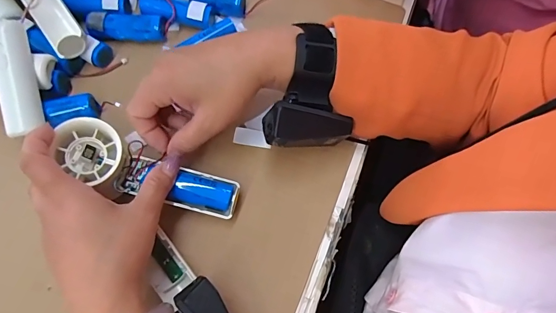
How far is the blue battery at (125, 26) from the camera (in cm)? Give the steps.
Opposite edges: (84, 24), (165, 31)
Physical span ≈ 7.9 cm
Span in pixels = √((165 − 84)² + (31 − 24)²) = 81 px
Focal length ≈ 370 px
Depth = focal length × physical span / span in pixels = 370 × 7.9 / 81 = 36.1 cm
